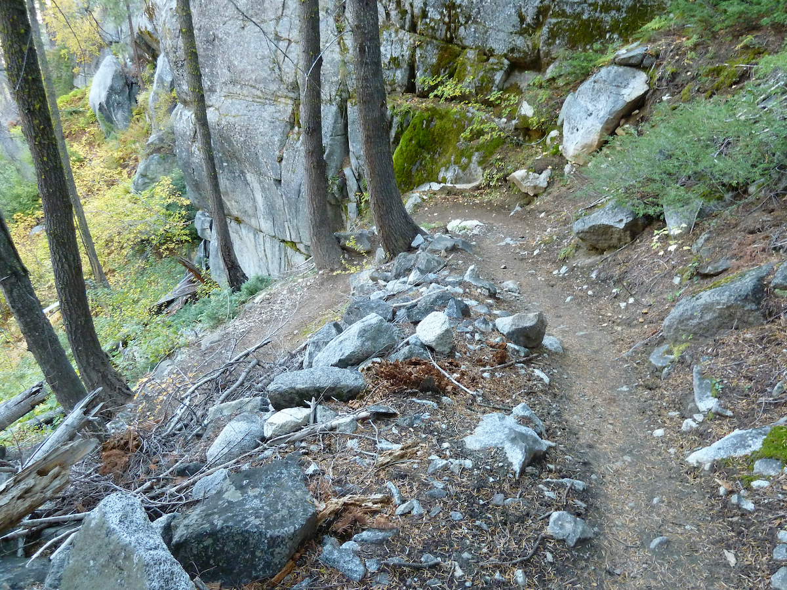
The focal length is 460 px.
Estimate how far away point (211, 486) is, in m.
2.973
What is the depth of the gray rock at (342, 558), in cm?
243.8
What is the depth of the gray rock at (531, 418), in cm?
379.3
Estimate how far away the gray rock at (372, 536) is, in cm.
261.5
